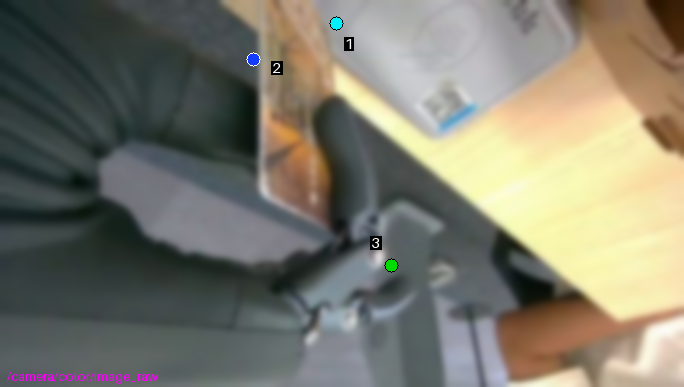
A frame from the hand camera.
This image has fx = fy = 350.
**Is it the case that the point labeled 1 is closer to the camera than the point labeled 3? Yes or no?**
yes

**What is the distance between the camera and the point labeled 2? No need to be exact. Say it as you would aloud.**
ninety-six centimetres

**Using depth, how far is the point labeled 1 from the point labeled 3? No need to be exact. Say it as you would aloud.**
one hundred twenty-two centimetres

